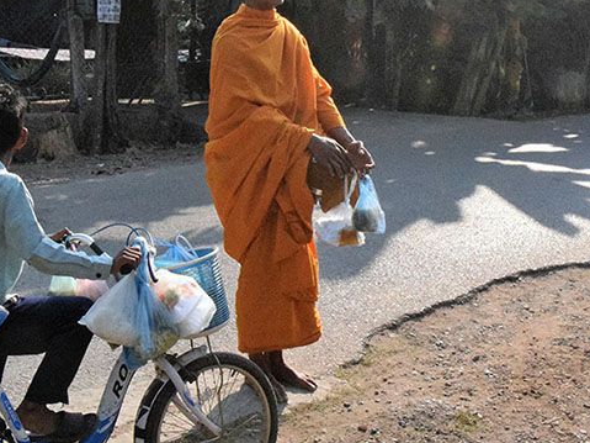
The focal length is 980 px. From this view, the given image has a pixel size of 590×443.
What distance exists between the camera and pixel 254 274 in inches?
168

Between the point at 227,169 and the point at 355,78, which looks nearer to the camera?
the point at 227,169

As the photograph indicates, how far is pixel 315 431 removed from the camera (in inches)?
166

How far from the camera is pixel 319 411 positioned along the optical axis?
442 centimetres

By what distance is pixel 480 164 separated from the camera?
11.1 meters

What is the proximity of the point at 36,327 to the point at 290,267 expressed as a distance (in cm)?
135

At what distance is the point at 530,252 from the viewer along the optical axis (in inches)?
283

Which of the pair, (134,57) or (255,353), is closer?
(255,353)

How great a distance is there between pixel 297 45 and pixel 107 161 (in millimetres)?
7707

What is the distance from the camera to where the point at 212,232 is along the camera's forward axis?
785cm

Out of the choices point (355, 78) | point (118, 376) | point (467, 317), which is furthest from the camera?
point (355, 78)

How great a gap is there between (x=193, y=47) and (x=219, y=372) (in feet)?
50.9

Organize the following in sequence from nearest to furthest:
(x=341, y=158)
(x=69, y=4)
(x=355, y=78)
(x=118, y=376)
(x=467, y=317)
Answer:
(x=118, y=376), (x=341, y=158), (x=467, y=317), (x=69, y=4), (x=355, y=78)

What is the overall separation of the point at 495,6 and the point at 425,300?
1161cm

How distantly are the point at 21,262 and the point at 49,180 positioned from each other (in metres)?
7.38

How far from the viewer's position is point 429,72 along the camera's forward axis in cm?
1745

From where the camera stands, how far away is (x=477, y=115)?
16.9m

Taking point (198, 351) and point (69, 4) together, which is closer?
point (198, 351)

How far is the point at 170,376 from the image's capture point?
3.40 m

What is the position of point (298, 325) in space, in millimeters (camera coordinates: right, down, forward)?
(18, 450, 4267)

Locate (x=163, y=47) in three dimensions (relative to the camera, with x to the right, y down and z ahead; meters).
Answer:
(-1.77, -2.35, 13.48)

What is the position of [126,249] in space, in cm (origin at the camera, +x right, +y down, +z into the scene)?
(-51, 9, 304)

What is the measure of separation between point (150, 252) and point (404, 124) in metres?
12.4
